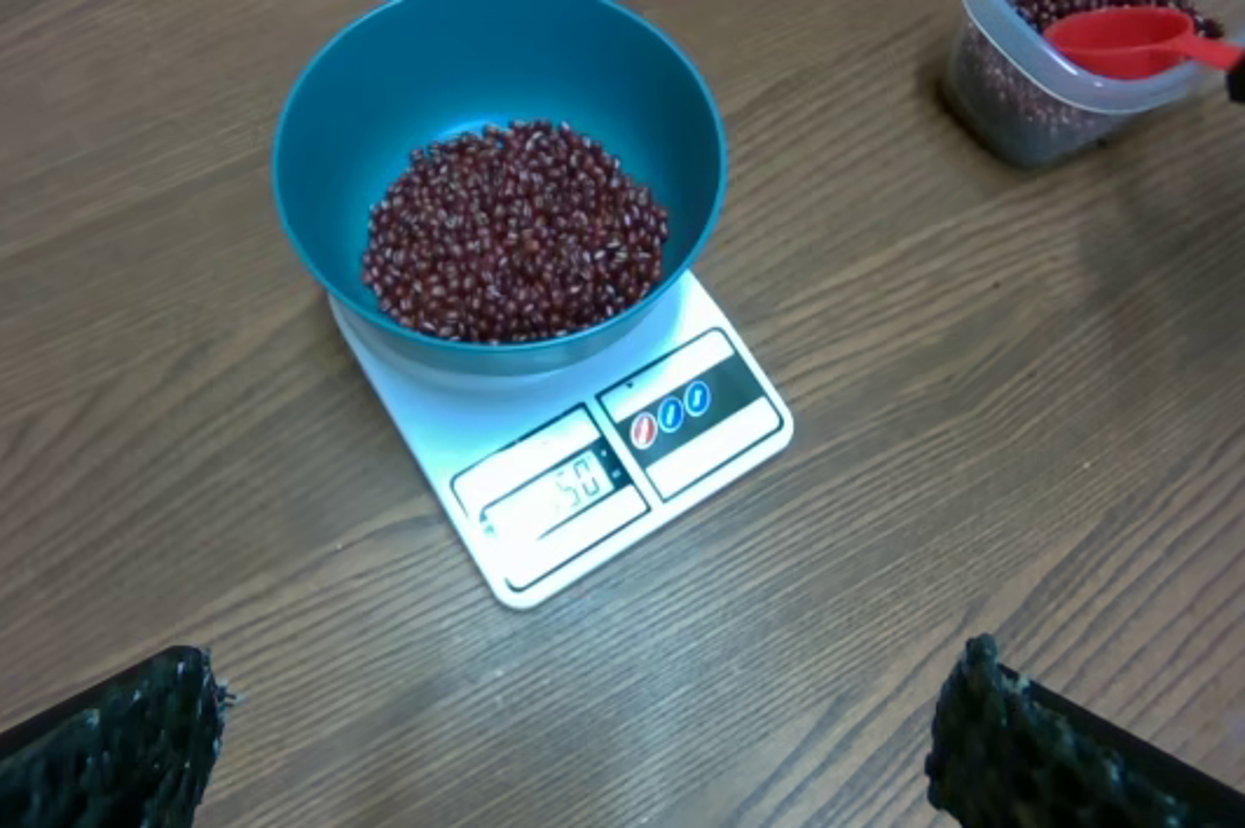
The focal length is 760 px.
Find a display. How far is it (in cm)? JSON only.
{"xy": [574, 483], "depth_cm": 32.5}
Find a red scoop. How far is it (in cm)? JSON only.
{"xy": [1131, 43], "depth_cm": 39.3}
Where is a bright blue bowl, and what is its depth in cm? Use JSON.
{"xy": [443, 66], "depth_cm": 33.1}
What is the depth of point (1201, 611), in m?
0.336
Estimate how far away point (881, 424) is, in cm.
36.0
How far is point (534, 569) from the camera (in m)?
0.313
